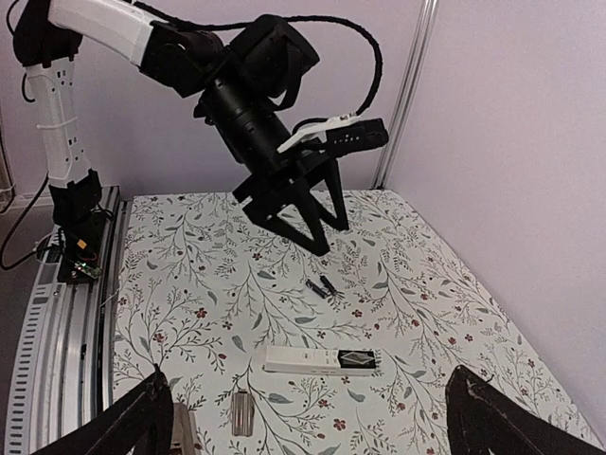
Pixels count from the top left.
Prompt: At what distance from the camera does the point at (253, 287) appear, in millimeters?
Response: 522 millimeters

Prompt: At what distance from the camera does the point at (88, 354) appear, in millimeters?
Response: 351 millimeters

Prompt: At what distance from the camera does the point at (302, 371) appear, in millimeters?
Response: 402 millimeters

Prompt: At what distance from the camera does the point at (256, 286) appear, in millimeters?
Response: 525 millimeters

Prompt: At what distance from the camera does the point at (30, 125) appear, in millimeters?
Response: 510 millimeters

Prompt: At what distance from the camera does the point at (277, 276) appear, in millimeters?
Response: 554 millimeters

